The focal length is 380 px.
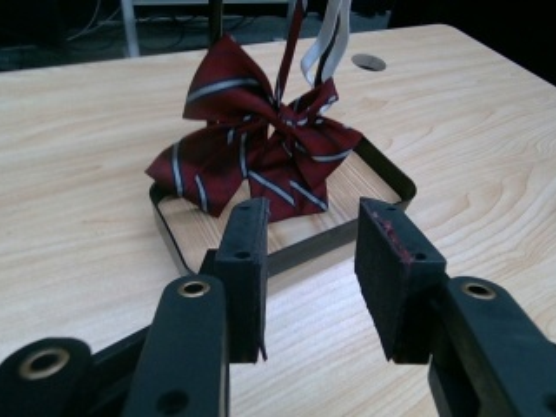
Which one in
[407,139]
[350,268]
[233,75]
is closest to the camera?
[233,75]

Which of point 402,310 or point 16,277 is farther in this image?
point 16,277

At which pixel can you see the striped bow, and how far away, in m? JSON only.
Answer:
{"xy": [256, 152], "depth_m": 0.278}

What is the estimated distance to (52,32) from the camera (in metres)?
1.33

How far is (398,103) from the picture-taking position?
458 millimetres

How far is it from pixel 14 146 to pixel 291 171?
240mm

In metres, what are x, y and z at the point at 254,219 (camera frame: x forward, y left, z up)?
(0.092, 0.006, -0.003)

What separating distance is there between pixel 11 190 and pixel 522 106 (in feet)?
1.90

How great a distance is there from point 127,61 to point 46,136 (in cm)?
15.2

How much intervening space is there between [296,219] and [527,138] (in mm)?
332

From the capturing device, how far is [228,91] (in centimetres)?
23.4

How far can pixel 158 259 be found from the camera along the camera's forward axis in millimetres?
267

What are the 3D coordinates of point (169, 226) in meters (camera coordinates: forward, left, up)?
(0.252, 0.073, -0.012)

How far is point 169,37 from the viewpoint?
1.80 metres

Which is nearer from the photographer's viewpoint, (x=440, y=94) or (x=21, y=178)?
(x=21, y=178)

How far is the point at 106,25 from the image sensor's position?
175.0 centimetres

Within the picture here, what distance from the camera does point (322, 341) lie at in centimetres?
24.4

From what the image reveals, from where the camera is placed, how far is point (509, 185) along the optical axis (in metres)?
0.38
